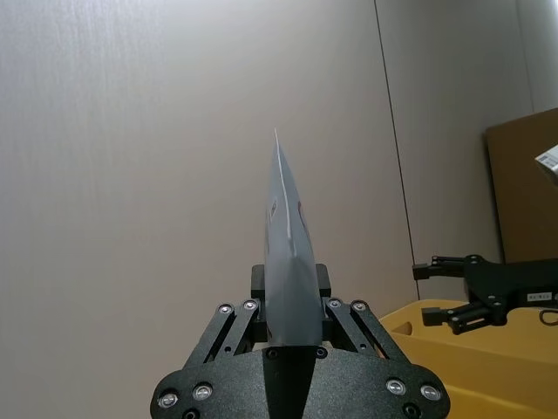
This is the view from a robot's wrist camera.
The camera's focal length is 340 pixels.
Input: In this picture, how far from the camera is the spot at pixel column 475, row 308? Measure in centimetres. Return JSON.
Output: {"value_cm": 33.5}
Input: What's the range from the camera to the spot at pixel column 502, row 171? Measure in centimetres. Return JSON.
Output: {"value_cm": 96.1}
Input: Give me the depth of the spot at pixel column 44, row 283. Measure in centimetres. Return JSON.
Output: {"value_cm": 32.7}
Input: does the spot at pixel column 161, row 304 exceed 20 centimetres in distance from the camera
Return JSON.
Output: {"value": true}
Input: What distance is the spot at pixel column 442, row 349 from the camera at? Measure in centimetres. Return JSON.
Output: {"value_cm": 49.3}
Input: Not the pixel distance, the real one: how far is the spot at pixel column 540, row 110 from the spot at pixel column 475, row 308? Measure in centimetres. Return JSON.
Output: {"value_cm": 144.2}
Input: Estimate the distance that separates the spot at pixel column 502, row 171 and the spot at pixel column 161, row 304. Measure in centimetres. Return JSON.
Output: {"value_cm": 97.9}
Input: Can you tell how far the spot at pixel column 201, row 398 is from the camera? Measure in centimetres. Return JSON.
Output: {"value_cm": 10.5}
